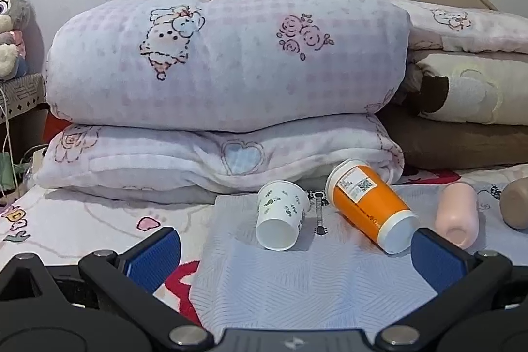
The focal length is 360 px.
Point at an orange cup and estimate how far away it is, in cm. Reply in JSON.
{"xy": [370, 205], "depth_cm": 45.0}
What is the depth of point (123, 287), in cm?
7.6
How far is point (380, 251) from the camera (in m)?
0.44
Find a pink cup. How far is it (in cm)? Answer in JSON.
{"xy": [460, 214], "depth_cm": 42.1}
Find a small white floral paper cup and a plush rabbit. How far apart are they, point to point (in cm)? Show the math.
Small white floral paper cup: at (280, 214), depth ≈ 44.3 cm
Plush rabbit: at (5, 12), depth ≈ 89.4 cm
Difference in the image plane ≈ 113.0 cm
Depth difference = 89.4 − 44.3 = 45.1 cm
Distance = √(difference in the image plane² + depth difference²) = √(113.0² + 45.1²) = 121.7 cm
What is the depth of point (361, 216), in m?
0.46
